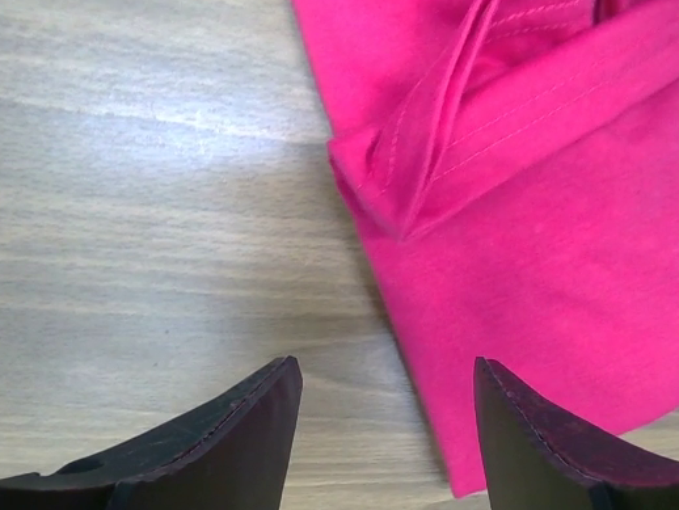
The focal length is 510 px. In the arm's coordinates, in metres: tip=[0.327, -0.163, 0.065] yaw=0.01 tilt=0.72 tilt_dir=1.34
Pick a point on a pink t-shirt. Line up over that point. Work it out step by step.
Pink t-shirt: at (578, 173)
Where the gripper would land: (364, 329)
Offset right in the picture ≈ 0.078 m
Offset up in the picture ≈ 0.057 m
Picture right, in the arm's axes = (cos(yaw), sin(yaw)) = (cos(0.01), sin(0.01)) = (1.000, 0.010)
Picture up, in the arm's axes = (-sin(yaw), cos(yaw)) = (-0.010, 1.000)
Move = offset right * picture right + offset up * picture up = 0.078 * (1.000, 0.010) + 0.057 * (-0.010, 1.000) = (0.077, 0.058) m
New position = tip + move = (0.327, -0.163) + (0.077, 0.058) = (0.404, -0.105) m
Distance to move = sqrt(0.077^2 + 0.058^2) = 0.096 m
Lined up to begin with (within 0.02 m)? 0.096 >= 0.02, so no
